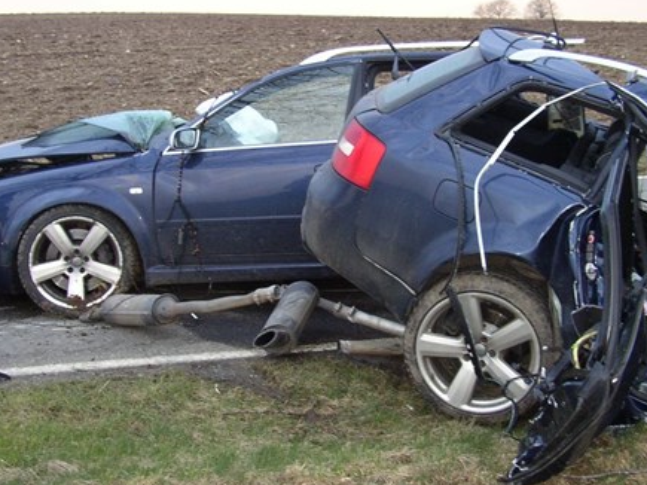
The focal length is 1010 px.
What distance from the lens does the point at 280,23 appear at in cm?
3114

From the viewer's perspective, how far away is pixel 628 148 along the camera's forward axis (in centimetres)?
446

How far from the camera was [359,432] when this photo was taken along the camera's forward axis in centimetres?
463

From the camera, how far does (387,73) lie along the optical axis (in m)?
6.28

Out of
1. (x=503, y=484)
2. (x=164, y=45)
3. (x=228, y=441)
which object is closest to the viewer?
(x=503, y=484)

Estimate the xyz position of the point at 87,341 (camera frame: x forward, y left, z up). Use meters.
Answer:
(6.14, 1.42, -0.59)

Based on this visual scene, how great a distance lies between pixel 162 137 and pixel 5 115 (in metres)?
10.6

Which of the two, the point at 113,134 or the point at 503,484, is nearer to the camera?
the point at 503,484

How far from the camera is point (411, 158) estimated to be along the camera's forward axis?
15.7ft

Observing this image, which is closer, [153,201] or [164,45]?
[153,201]

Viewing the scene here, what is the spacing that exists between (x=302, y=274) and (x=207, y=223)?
672 millimetres

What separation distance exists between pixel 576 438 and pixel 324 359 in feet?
6.98

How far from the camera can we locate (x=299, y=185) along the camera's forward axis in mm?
6184

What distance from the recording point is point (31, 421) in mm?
4801

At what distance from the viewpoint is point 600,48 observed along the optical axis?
82.1 feet

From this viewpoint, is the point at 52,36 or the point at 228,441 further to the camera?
the point at 52,36

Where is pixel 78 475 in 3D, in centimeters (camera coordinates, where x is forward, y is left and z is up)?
(411, 99, -94)

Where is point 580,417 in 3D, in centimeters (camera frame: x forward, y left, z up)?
(371, -95, -65)

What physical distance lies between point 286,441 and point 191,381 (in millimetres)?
960

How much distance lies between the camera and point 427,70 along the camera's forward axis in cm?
529

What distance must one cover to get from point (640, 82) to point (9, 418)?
3432 millimetres

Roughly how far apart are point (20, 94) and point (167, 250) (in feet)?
43.5

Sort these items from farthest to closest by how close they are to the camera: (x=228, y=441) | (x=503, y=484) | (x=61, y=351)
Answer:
(x=61, y=351)
(x=228, y=441)
(x=503, y=484)
